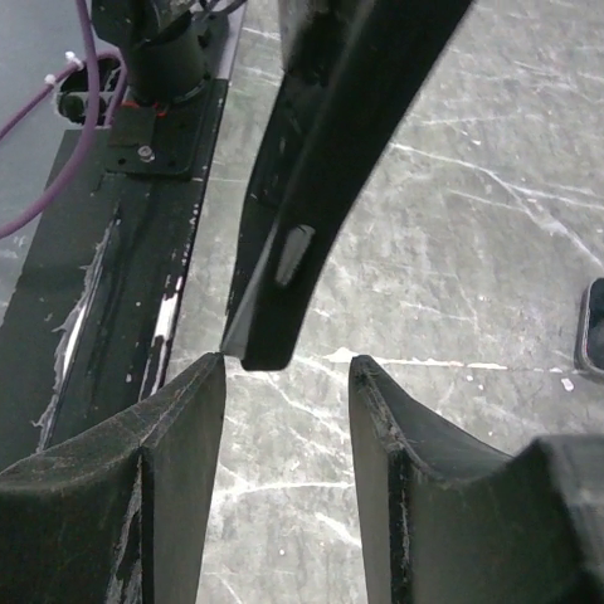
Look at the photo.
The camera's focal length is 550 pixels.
- how far forward along the tool axis is the phone case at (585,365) relative to the finger tips
Measure in meters.
- 0.11 m
- If I wanted my jaws lined up with the phone case, how far would I slide sideways in meters?
- 0.18 m right
